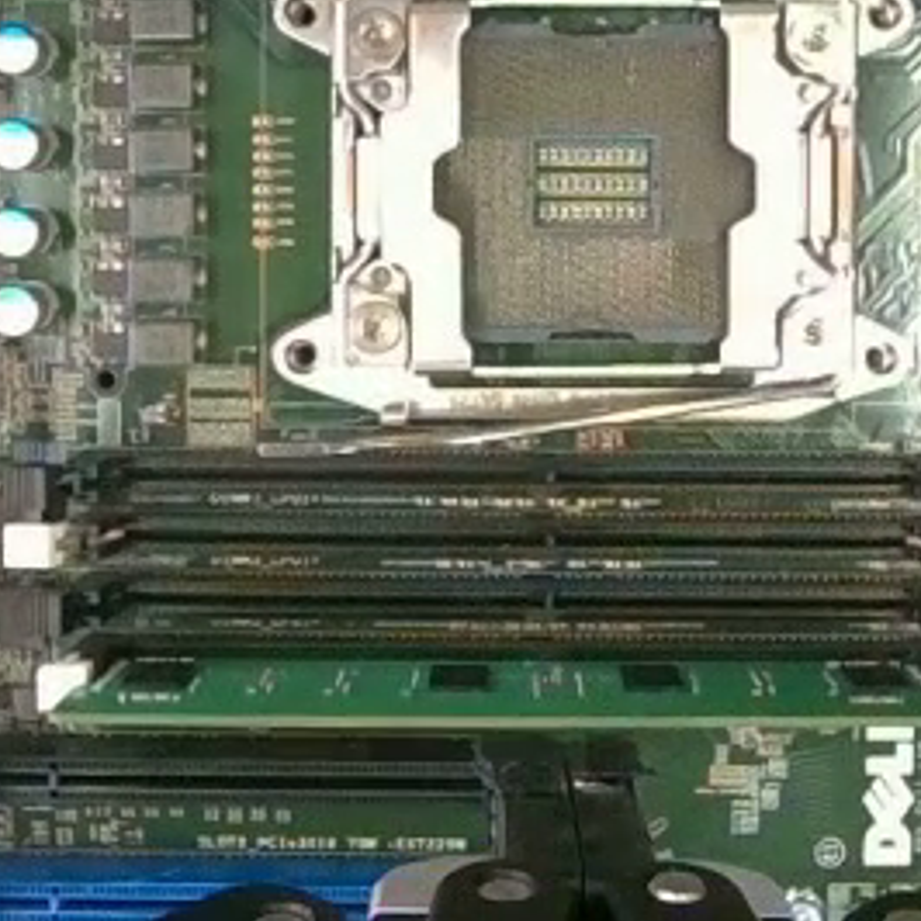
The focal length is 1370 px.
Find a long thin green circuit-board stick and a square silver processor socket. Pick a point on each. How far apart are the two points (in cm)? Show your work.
Long thin green circuit-board stick: pixel (514, 687), depth ≈ 20.7 cm
Square silver processor socket: pixel (586, 174), depth ≈ 22.0 cm
Difference in the image plane ≈ 8.0 cm
Depth difference = 22.0 - 20.7 = 1.3 cm
Total distance = sqrt(difference in the image plane^2 + depth difference^2) = sqrt(8.0^2 + 1.3^2) = 8.1 cm
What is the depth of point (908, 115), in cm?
22.2
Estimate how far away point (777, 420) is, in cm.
22.3
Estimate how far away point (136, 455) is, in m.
0.22
